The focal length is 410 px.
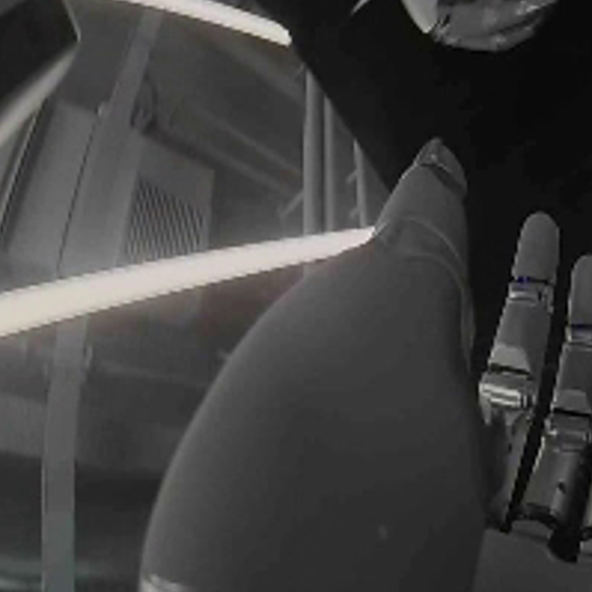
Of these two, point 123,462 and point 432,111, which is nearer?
point 432,111

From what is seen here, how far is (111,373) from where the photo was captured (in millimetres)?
2162

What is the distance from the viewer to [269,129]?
10.132 ft

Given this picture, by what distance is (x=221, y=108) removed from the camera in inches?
111.42

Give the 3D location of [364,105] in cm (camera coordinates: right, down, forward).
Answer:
(24.1, -58.8, 148.8)

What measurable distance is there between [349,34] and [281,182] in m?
1.809

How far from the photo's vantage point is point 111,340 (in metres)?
2.200

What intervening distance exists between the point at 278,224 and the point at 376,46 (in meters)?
1.784

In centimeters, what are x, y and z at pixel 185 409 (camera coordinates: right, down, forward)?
(-65.6, 51.5, 236.7)

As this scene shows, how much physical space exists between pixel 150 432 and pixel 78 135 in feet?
4.645

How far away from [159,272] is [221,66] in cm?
184.3

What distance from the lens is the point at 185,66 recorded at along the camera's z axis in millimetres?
2668

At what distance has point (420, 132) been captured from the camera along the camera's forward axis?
1.434 meters

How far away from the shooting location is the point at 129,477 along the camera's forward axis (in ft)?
6.988

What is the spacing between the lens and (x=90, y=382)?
2.068 m

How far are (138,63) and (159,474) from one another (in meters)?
1.878

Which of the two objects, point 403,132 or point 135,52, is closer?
point 403,132

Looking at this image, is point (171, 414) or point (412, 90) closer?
point (412, 90)

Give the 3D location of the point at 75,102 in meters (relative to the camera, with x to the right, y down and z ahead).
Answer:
(-1.395, -0.902, 2.305)

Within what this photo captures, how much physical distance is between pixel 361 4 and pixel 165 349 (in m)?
1.836

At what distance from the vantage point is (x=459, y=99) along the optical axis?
1.287m
